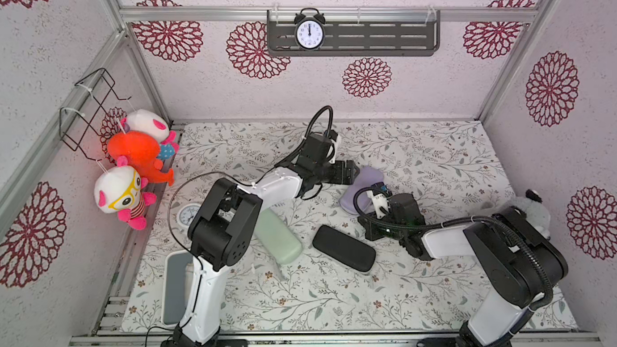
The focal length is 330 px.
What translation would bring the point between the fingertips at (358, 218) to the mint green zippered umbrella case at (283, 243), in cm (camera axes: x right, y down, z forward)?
-21.3, 5.6, -6.2
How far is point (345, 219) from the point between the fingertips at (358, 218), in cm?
3.9
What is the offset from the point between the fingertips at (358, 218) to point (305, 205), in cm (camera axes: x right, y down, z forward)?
-15.5, -3.2, 4.0
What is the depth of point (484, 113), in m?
1.241
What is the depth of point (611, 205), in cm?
75.6
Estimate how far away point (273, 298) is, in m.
0.844
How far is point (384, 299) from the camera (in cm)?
84.2
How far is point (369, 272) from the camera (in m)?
0.868
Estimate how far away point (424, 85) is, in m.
1.173
